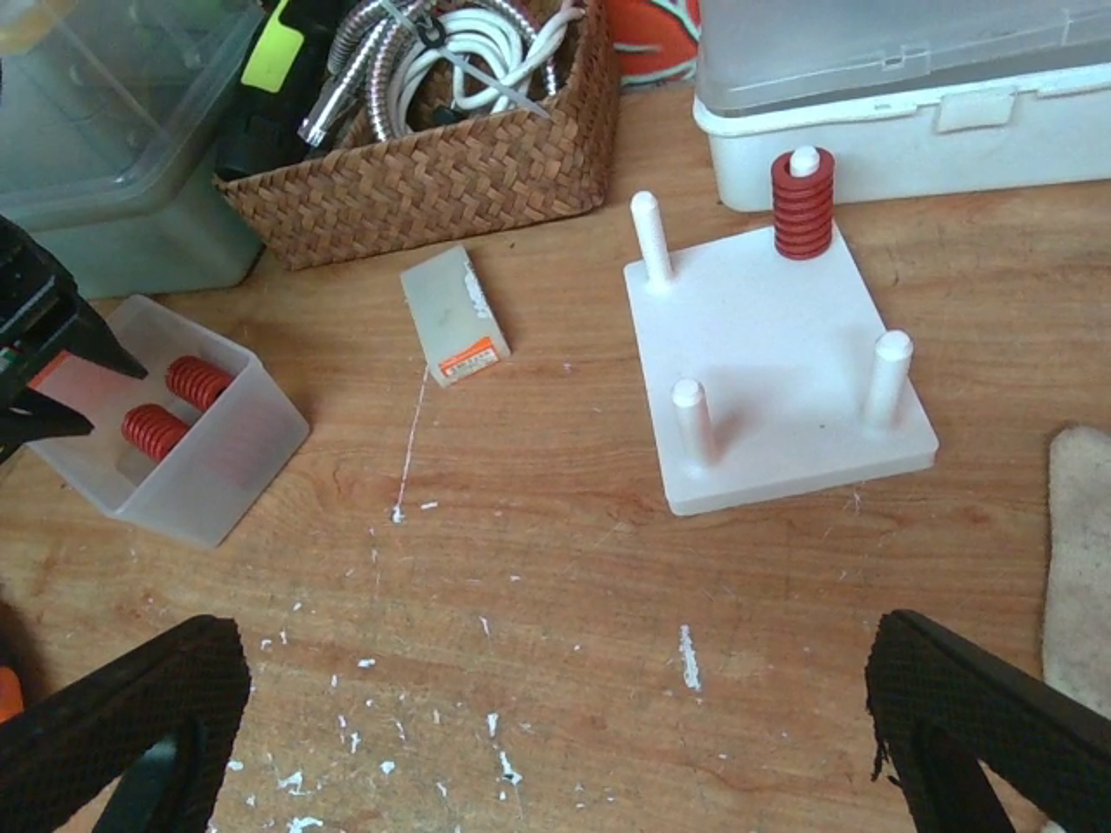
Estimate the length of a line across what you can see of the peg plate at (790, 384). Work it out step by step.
True size ≈ 12.1 cm
Edge pixels: (640, 358), (879, 312)
Size in the image = sqrt((879 - 640)^2 + (358 - 312)^2) = 243 px
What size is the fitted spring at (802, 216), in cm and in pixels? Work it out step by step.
True size ≈ 5.9 cm
Edge pixels: (802, 148), (802, 259)
Size in the image = 259 - 148 = 111 px
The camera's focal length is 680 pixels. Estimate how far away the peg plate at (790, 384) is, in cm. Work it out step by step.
Distance = focal length * true size / size in the image = 680 * 12.1 / 243 = 33.9 cm
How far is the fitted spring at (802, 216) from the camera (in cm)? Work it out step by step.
Distance = focal length * true size / size in the image = 680 * 5.9 / 111 = 36.1 cm
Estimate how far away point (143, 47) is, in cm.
43.2
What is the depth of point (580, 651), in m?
0.30
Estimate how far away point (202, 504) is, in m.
0.37
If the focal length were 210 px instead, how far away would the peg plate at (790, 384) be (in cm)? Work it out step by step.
Distance = focal length * true size / size in the image = 210 * 12.1 / 243 = 10.5 cm
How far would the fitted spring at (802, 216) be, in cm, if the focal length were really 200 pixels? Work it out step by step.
Distance = focal length * true size / size in the image = 200 * 5.9 / 111 = 10.6 cm
